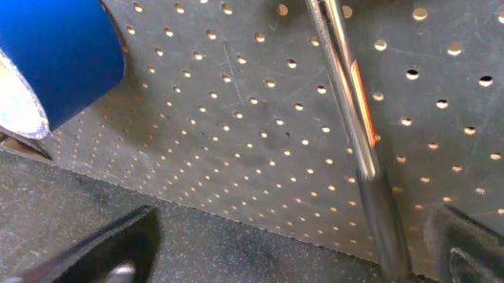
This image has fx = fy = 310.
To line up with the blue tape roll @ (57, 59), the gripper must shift left.
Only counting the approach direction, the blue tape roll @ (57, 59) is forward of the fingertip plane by 7.3 centimetres.
